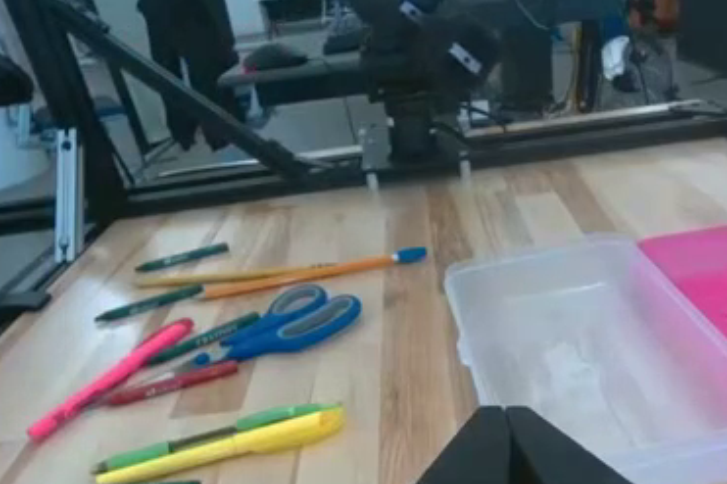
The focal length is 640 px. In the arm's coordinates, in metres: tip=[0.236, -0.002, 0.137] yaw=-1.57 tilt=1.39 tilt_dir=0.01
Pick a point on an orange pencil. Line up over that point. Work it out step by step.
Orange pencil: at (408, 255)
Going straight down, the gripper lands: below the picture
Error right in the picture ≈ -0.052 m
Error up in the picture ≈ 0.416 m
Picture right, in the arm's axes = (cos(yaw), sin(yaw)) = (cos(-1.57), sin(-1.57)) = (0.001, -1.000)
Picture up, in the arm's axes = (-sin(yaw), cos(yaw)) = (1.000, 0.001)
Move = error right × picture right + error up × picture up = -0.052 × (0.001, -1.000) + 0.416 × (1.000, 0.001) = (0.416, 0.052) m
Target = tip + move = (0.236, -0.002) + (0.416, 0.052) = (0.652, 0.050) m
Distance to move = √(0.416² + 0.052²) = 0.419 m
Lined up before moving (within 0.02 m)? 0.419 ≥ 0.02, so no
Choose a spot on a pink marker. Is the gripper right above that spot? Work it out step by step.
Pink marker: at (173, 334)
Going straight down, the gripper lands: below the picture
Error right in the picture ≈ -0.214 m
Error up in the picture ≈ 0.299 m
Picture right, in the arm's axes = (cos(yaw), sin(yaw)) = (cos(-1.57), sin(-1.57)) = (0.001, -1.000)
Picture up, in the arm's axes = (-sin(yaw), cos(yaw)) = (1.000, 0.001)
Move = error right × picture right + error up × picture up = -0.214 × (0.001, -1.000) + 0.299 × (1.000, 0.001) = (0.299, 0.214) m
Target = tip + move = (0.236, -0.002) + (0.299, 0.214) = (0.535, 0.212) m
Distance to move = √(0.299² + 0.214²) = 0.368 m
Lined up (within 0.02 m)? 0.368 ≥ 0.02, so no
